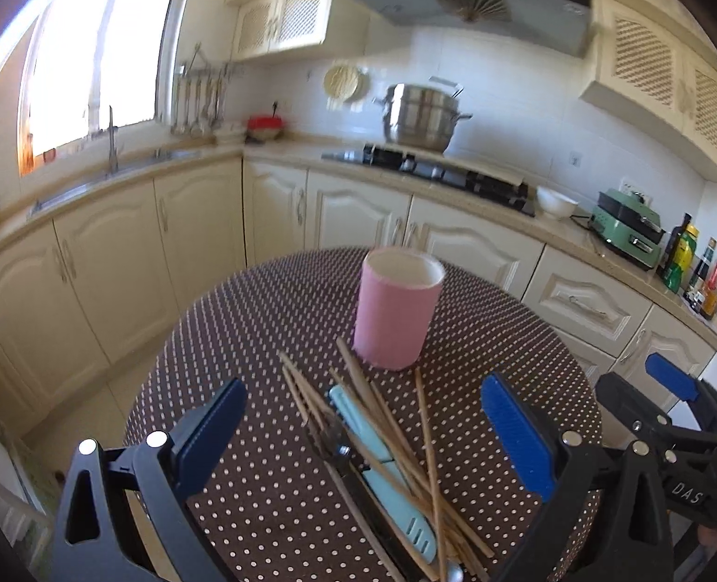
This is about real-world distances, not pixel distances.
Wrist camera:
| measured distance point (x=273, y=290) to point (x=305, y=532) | 32.5 cm |
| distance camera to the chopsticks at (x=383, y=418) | 25.4 cm |
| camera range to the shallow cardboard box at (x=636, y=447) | no shallow cardboard box visible |
